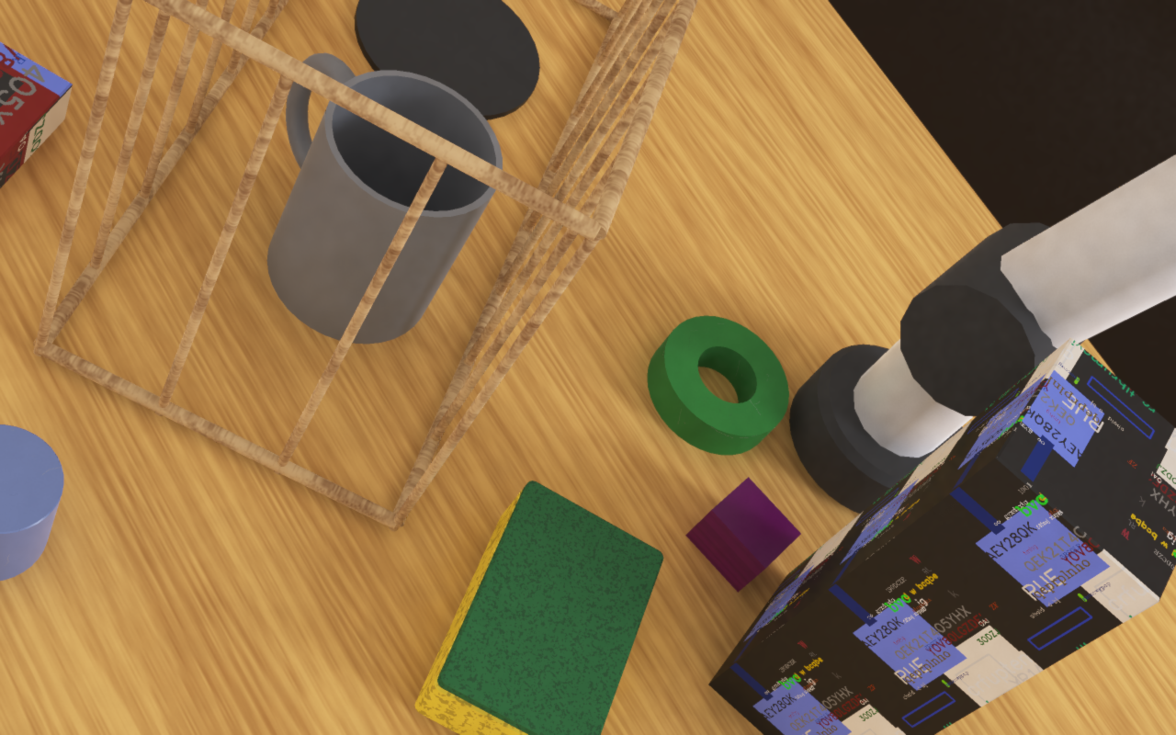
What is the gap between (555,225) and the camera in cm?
60.7

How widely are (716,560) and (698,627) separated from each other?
34mm

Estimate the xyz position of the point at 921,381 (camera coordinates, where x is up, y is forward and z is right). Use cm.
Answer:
(-0.6, 68.0, 14.8)

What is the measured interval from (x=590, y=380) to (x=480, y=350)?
67mm

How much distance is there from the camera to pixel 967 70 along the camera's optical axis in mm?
1266

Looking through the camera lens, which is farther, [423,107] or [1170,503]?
[423,107]

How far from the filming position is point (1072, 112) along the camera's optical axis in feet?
3.95

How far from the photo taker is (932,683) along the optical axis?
57.9cm

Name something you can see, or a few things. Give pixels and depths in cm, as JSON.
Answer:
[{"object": "block", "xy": [743, 535], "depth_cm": 67.6}, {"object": "sponge", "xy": [542, 624], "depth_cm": 60.0}]

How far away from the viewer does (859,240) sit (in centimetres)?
85.5

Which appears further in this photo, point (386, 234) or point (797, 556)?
point (797, 556)

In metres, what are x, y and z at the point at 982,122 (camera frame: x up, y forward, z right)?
(0.204, 1.270, 0.328)

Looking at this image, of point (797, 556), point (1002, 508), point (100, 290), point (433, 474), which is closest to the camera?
point (1002, 508)

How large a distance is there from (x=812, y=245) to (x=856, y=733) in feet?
1.00

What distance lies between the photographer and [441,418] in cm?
66.6

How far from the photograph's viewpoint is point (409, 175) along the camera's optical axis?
69.0 centimetres

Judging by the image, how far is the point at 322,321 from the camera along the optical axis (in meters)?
0.67

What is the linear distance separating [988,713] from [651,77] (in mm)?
361
